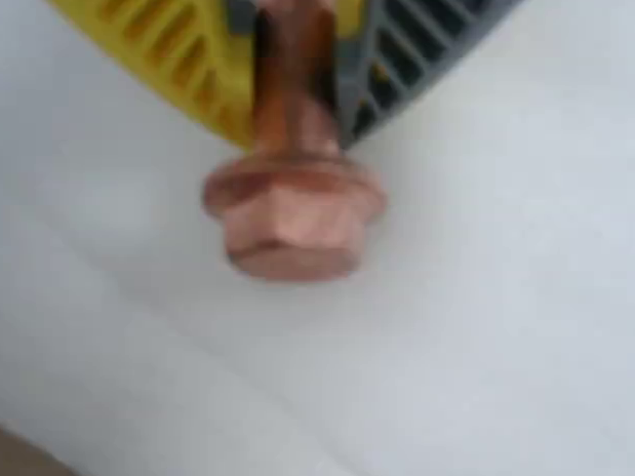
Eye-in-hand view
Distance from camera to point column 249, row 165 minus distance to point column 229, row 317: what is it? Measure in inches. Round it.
My estimate is -2 in.
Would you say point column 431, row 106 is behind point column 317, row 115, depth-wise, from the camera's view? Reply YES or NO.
YES
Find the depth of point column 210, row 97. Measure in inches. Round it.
Close to 4 in.
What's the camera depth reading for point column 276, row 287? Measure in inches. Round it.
About 5 in.
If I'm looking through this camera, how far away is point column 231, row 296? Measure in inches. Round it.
That's 5 in.
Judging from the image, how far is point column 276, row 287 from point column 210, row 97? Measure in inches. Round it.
Approximately 2 in.
